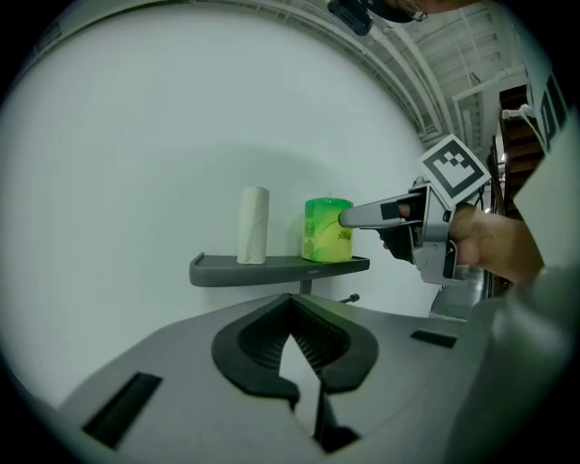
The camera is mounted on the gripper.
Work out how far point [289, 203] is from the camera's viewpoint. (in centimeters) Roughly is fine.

Point [289, 203] sits 27 cm from the camera.

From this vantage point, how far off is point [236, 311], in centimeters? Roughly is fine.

Relative to the camera, point [236, 311] sits at a depth of 7 cm.

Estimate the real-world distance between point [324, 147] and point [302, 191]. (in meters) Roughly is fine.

Straight-line distance, point [324, 147] to point [302, 191]: 0.15 m.

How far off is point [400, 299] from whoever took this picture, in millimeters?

Measured from the camera, point [400, 299] is 495 mm away.

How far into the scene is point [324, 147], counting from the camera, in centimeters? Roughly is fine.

Point [324, 147] has a depth from the camera of 32 cm.

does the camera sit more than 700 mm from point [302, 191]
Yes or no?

no

